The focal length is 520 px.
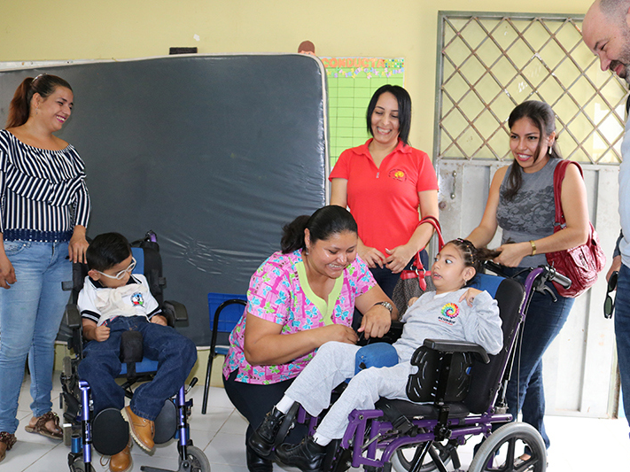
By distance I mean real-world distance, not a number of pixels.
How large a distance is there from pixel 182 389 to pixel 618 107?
2.73 m

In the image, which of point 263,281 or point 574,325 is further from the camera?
point 574,325

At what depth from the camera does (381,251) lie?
2.22 meters

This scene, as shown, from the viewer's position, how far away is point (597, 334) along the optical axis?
9.50 feet

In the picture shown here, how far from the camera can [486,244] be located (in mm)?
2244

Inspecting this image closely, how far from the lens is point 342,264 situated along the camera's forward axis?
5.62ft

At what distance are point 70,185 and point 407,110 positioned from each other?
4.98ft

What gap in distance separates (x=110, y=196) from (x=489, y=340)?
2.25 m

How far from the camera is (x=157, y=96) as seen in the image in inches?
113

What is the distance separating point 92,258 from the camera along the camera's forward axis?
2150 millimetres

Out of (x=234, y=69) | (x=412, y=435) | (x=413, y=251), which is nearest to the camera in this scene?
(x=412, y=435)

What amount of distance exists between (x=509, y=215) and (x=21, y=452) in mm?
2339

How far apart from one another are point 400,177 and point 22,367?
183 cm

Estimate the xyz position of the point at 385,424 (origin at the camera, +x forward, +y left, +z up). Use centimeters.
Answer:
(159, -22, -58)

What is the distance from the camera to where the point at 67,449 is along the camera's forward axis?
236cm

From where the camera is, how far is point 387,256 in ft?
7.19

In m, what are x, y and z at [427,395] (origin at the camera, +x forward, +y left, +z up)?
(1.66, -0.36, -0.51)

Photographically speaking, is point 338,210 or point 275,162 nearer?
point 338,210

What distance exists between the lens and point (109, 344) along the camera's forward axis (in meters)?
2.01

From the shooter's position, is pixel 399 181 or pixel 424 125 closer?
pixel 399 181

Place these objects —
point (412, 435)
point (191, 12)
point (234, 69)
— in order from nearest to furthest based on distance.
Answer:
point (412, 435) < point (234, 69) < point (191, 12)

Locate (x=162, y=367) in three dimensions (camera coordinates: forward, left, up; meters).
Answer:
(1.94, 0.57, -0.49)

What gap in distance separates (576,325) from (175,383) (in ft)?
7.32
